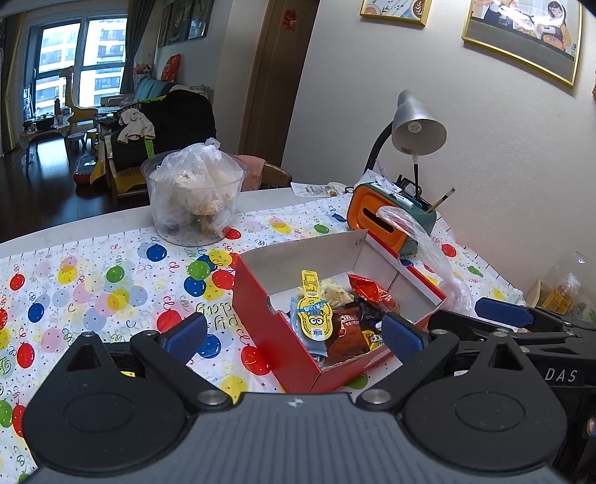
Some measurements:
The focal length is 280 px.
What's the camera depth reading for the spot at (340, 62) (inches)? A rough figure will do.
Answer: Maybe 40 inches.
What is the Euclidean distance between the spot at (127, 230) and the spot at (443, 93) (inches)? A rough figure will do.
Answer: Estimated: 39 inches.
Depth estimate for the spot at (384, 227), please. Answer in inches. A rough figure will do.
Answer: Close to 26 inches.
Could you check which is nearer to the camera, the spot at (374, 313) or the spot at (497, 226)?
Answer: The spot at (374, 313), I think.
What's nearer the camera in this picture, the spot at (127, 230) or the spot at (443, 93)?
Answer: Closer: the spot at (127, 230)
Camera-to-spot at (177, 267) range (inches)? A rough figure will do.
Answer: Around 19 inches.
